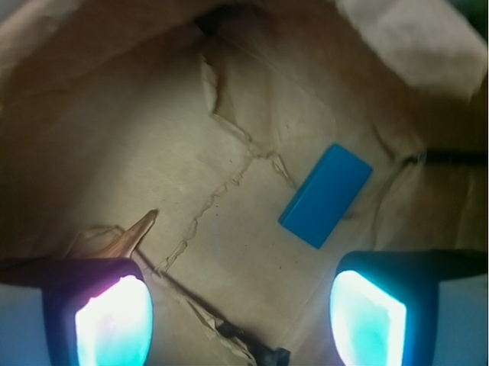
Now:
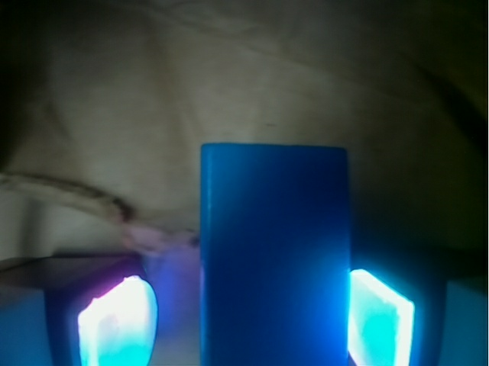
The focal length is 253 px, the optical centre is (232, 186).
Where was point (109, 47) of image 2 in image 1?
[249, 74]
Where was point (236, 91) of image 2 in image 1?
[293, 104]
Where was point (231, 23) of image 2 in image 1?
[298, 76]
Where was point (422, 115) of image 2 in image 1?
[362, 130]
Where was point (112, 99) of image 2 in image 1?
[248, 96]
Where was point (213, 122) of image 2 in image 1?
[282, 114]
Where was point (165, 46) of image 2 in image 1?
[270, 79]
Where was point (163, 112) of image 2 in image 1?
[264, 106]
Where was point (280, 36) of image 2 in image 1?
[315, 86]
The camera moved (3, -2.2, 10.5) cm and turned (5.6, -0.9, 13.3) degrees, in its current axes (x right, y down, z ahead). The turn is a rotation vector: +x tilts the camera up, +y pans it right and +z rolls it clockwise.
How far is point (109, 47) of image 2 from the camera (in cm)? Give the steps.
Match in image 1: (249, 74)
Lens distortion: too large to triangulate
Depth by eye ≈ 6.2 cm
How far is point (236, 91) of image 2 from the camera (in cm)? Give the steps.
Match in image 1: (293, 104)
Lens distortion: small
Without the rotation = (293, 104) rotated by (-5.6, 0.9, -13.3) degrees = (278, 118)
Disparity in x = 278 − 236 = 42 px
Pixels from centre = 278 − 232 = 46 px
Depth = (focal length × move right − pixels from centre × move ahead) ÷ disparity = (253 × 3 − 46 × 10.5) ÷ 42 = (759 − 483) ÷ 42 = 276 ÷ 42 = 6.6 cm
